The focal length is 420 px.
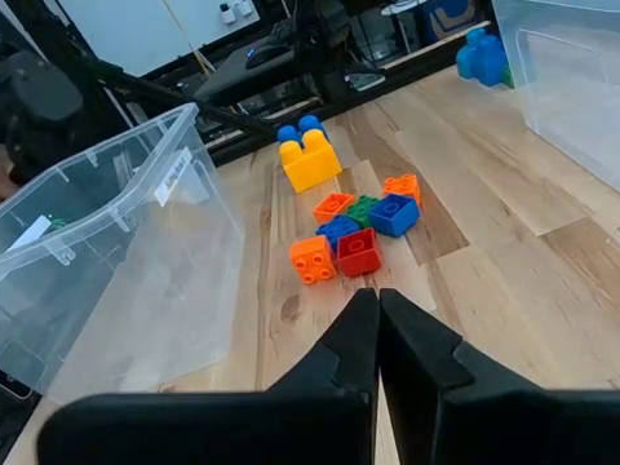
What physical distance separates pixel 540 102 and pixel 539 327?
0.224 meters

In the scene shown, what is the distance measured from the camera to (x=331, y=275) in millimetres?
354

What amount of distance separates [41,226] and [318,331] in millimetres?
283

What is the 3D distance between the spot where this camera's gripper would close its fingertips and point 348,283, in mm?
237

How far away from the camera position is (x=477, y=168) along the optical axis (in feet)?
1.311

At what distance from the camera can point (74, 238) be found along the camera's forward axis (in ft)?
0.791

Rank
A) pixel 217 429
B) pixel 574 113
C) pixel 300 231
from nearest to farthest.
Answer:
pixel 217 429 → pixel 574 113 → pixel 300 231

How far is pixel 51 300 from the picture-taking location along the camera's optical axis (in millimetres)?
272

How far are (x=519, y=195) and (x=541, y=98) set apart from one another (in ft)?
0.308

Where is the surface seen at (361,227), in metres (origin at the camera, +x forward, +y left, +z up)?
(0.380, -0.047, 0.004)

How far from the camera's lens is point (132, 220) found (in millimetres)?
251

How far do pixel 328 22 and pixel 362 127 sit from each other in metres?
0.160

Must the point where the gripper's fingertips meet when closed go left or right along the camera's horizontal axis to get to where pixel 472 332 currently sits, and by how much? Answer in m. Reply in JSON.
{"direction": "right", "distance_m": 0.082}

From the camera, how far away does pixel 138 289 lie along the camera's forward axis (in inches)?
10.99

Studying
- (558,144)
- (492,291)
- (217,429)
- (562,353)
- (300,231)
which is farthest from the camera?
(300,231)

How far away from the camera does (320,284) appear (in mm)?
357

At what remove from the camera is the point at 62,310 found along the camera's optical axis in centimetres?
27.8

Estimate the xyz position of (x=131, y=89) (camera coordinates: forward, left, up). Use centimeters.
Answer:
(69.3, 28.6, 22.9)

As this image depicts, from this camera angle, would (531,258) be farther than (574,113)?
No

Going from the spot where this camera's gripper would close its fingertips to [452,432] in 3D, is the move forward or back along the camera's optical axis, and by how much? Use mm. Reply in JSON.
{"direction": "back", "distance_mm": 55}

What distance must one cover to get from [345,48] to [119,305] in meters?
0.551

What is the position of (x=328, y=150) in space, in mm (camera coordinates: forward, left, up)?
(498, -23, 97)

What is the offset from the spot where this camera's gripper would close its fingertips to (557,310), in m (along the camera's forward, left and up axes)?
(0.131, -0.129, -0.028)

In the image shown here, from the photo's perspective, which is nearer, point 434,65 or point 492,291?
point 492,291

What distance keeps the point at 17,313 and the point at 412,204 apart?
29.3 cm

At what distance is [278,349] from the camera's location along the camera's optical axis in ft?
1.038
